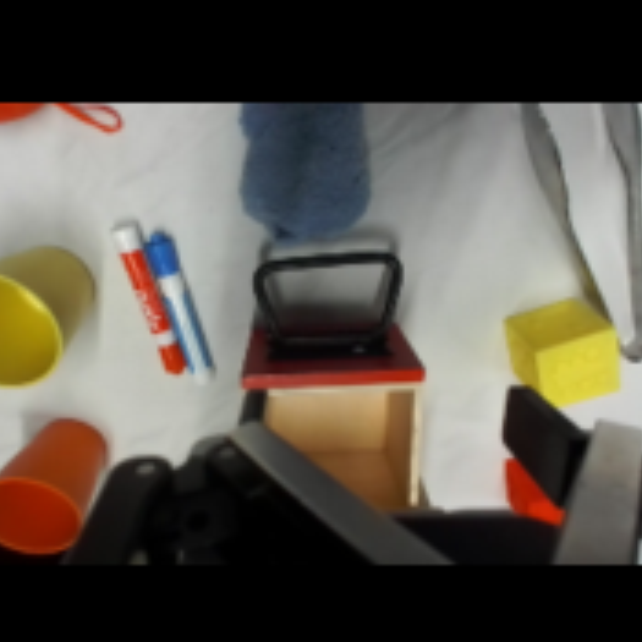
The drawer located at (x=335, y=420) lies at a distance from the surface at (x=86, y=221) of about 25.5 cm.
The yellow block located at (x=563, y=350) lies at a distance from the surface at (x=390, y=225) of about 15.3 cm.
The surface at (x=489, y=504) lies at a distance from the surface at (x=203, y=416) of about 30.8 cm.
The surface at (x=332, y=471) lies at a distance from the surface at (x=89, y=210) of about 28.2 cm.
